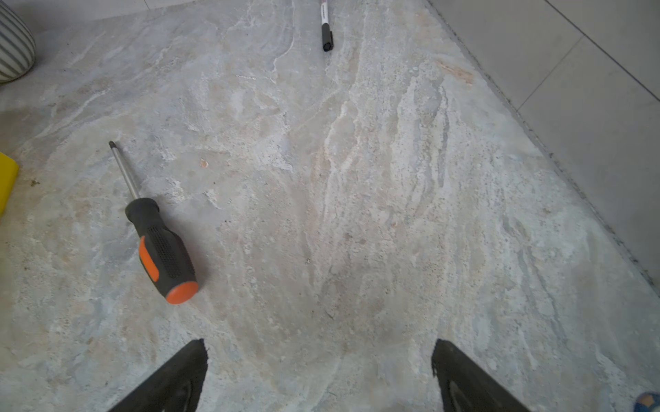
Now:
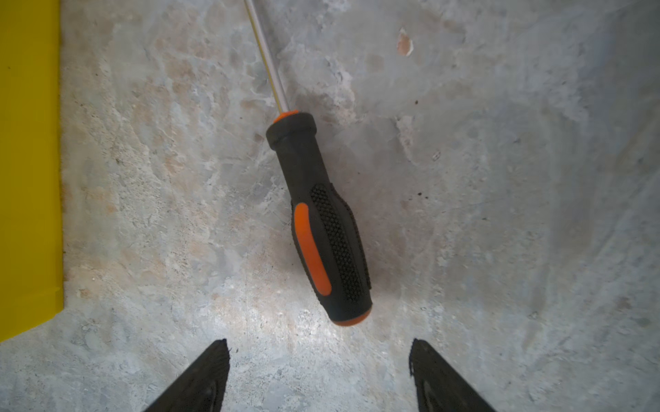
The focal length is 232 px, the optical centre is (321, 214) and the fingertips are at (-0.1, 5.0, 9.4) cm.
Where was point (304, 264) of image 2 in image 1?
[146, 269]
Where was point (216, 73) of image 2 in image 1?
[104, 201]
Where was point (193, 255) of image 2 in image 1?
[75, 314]
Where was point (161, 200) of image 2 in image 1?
[55, 282]
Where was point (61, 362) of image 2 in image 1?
out of view
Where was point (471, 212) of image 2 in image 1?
[255, 220]
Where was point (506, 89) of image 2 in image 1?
[253, 166]
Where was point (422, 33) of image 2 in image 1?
[211, 158]
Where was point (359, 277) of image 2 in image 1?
[179, 265]
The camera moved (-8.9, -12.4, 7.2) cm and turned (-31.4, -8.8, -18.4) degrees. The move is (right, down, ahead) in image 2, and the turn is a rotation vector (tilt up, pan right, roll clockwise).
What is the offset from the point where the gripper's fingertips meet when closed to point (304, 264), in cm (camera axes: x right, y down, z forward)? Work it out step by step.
In image 1: (146, 269)
Lens distortion: small
Without the rotation = (146, 269) rotated by (31.4, 8.8, 18.4) degrees = (197, 88)
Disparity in y = 88 - 264 = -176 px
Pixels from centre = 88 - 214 = -126 px
Depth = (focal length * move down - pixels from centre * move ahead) / disparity = (232 * (-12.4) - (-126) * 7.2) / (-176) = (-2876.8 - (-907.2)) / (-176) = -1969.6 / (-176) = 11.2 cm
Right of the camera ≈ -0.8 cm
Down from the camera ≈ 2.2 cm
From the fingertips = (right, down, depth) - fingertips = (-0.8, 2.2, 11.2) - (-0.1, 5.0, 9.4) = (-0.7, -2.8, 1.8) cm
If I closed now, would that point be between the fingertips? no
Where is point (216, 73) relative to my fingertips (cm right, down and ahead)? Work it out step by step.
In image 1: (104, 201)
Lens distortion: small, but non-square pixels can throw off triangulation
Estimated depth ≈ 12.9 cm
Right of the camera ≈ -5.8 cm
Down from the camera ≈ -7.4 cm
From the fingertips = (right, down, depth) - fingertips = (-5.8, -7.4, 12.9) - (-0.1, 5.0, 9.4) = (-5.7, -12.4, 3.5) cm
If I closed now, would that point be between the fingertips? no
